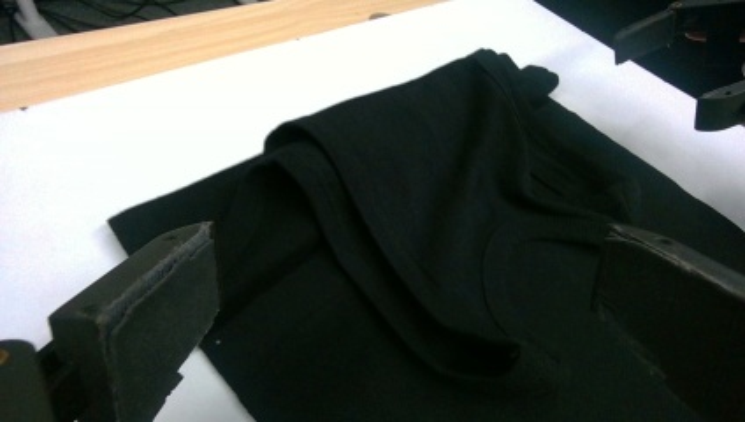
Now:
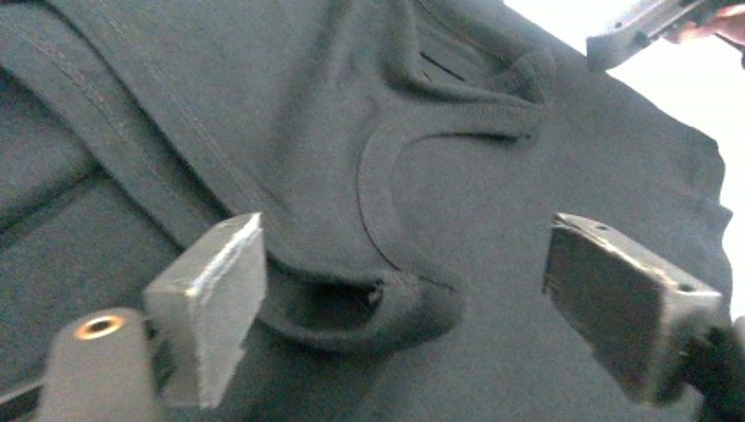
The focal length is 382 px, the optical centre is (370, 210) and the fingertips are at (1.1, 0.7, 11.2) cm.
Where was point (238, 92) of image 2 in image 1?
[405, 197]
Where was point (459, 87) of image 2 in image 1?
[558, 203]
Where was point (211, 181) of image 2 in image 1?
[392, 260]
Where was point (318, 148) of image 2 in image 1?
[456, 242]
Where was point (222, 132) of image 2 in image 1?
[396, 225]
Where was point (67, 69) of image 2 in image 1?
[322, 181]
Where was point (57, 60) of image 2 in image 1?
[318, 176]
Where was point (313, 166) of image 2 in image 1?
[453, 255]
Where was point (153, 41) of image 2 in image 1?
[362, 163]
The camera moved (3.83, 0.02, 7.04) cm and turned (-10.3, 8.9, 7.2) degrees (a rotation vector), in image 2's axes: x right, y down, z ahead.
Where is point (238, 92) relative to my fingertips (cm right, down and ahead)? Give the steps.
Same point in image 1: (405, 197)
Lens distortion: small
With the camera's turn undone = (405, 197) rotated by (10.3, -8.9, -7.2) degrees = (339, 127)
Shift in x = 339 - 238 = 101 px
Pixels from centre = 339 - 370 = -31 px
Depth = (focal length × move right - pixels from centre × move ahead) / shift = (382 × 3.83 - (-31) × 7.04) / 101 = (1463.06 - (-218.24)) / 101 = 1681.3 / 101 = 16.6 cm
Right of the camera = (x - centre x) × depth / focal length = (238 - 370) × 16.6 / 382 = -5.7 cm
Down from the camera = (y - centre y) × depth / focal length = (92 - 210) × 16.6 / 382 = -5.1 cm
Offset = (right, down, depth) - fingertips = (-5.7, -5.1, 16.6) - (1.1, 0.7, 11.2) = (-6.8, -5.8, 5.4) cm
Between the fingers? no
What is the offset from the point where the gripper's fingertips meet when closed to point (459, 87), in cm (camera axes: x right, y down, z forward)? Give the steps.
Same point in image 1: (558, 203)
Lens distortion: small
With the camera's turn undone = (558, 203) rotated by (10.3, -8.9, -7.2) degrees = (486, 117)
Shift in y = 117 - 87 = 30 px
Pixels from centre = 117 - 210 = -93 px
Depth = (focal length × move down - pixels from centre × move ahead) / shift = (382 × 0.02 - (-93) × 7.04) / 30 = (7.64 - (-654.72)) / 30 = 662.36 / 30 = 22.1 cm
Right of the camera = (x - centre x) × depth / focal length = (459 - 370) × 22.1 / 382 = 5.1 cm
Down from the camera = (y - centre y) × depth / focal length = (87 - 210) × 22.1 / 382 = -7.1 cm
Offset = (right, down, depth) - fingertips = (5.1, -7.1, 22.1) - (1.1, 0.7, 11.2) = (4.0, -7.8, 10.9) cm
Between the fingers? no
